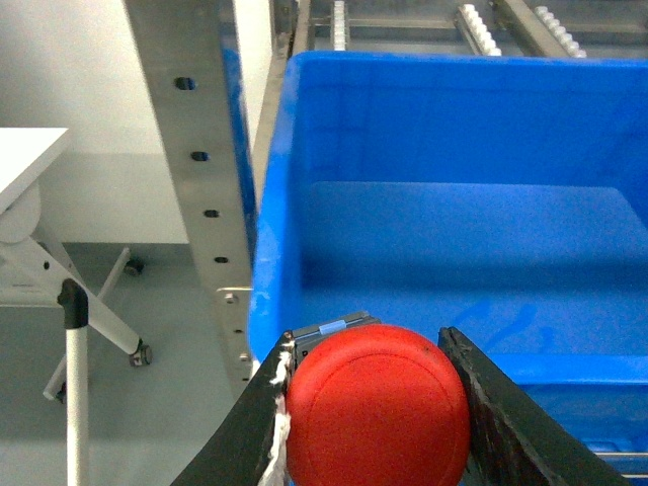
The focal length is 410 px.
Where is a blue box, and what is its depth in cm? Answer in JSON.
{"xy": [455, 234], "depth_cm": 46.6}
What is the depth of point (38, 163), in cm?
69.2
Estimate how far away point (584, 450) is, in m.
0.06
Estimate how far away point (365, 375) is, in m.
0.08
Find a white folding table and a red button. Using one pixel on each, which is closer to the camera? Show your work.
White folding table: at (26, 163), depth ≈ 67.0 cm
Red button: at (376, 415), depth ≈ 7.5 cm
Compare the depths: 7.5 < 67.0
Closer: red button
